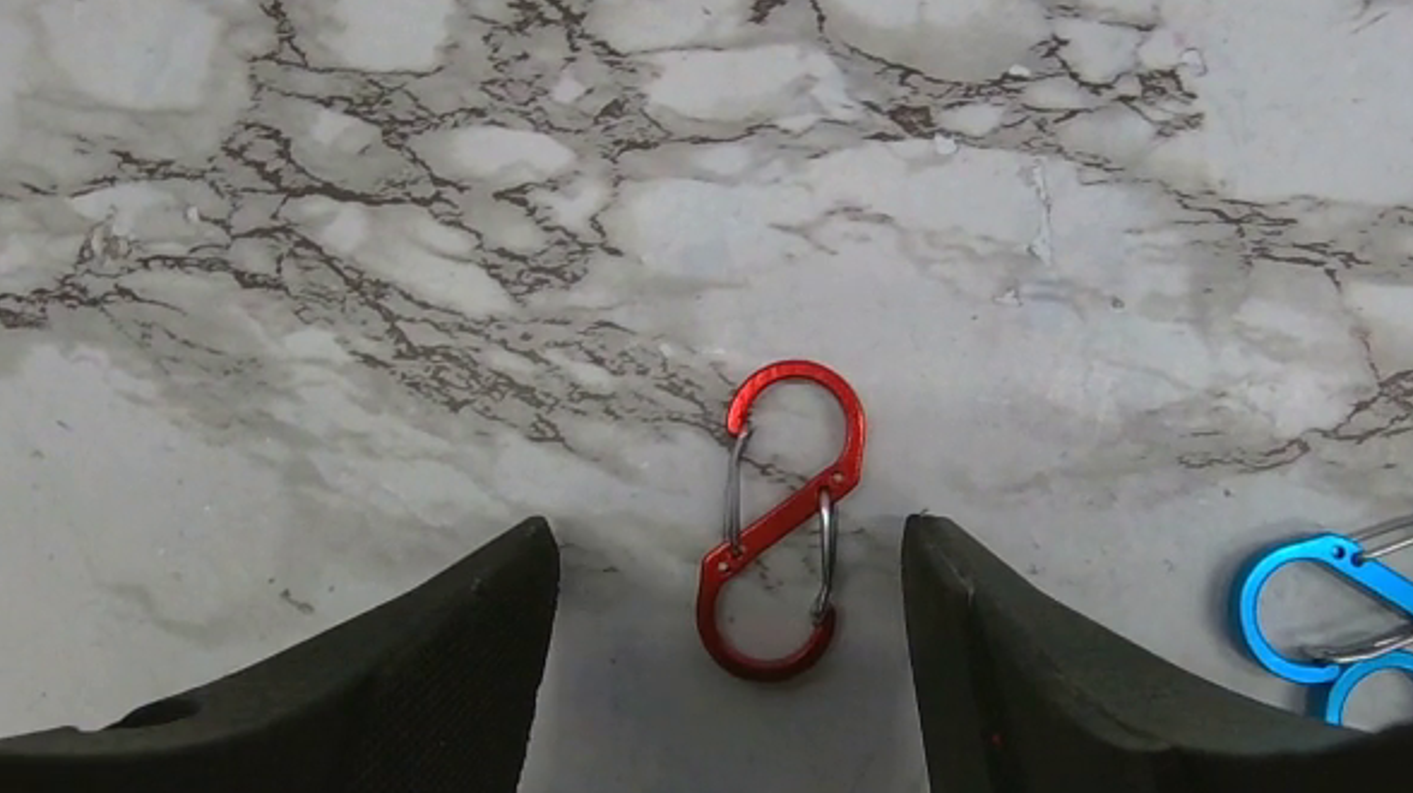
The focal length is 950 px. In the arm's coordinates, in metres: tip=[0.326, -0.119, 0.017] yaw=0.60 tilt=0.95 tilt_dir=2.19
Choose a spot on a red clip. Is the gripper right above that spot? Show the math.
Red clip: at (832, 481)
Where the gripper would land: (730, 537)
Offset right in the picture ≈ 0.017 m
Offset up in the picture ≈ 0.009 m
Picture right, in the arm's axes = (cos(yaw), sin(yaw)) = (cos(0.60), sin(0.60)) = (0.825, 0.565)
Picture up, in the arm's axes = (-sin(yaw), cos(yaw)) = (-0.565, 0.825)
Move = offset right · picture right + offset up · picture up = 0.017 · (0.825, 0.565) + 0.009 · (-0.565, 0.825) = (0.009, 0.017) m
New position = tip + move = (0.326, -0.119) + (0.009, 0.017) = (0.335, -0.102) m
Distance to move = √(0.009² + 0.017²) = 0.019 m
Lined up (within 0.02 m)? 0.019 < 0.02, so yes
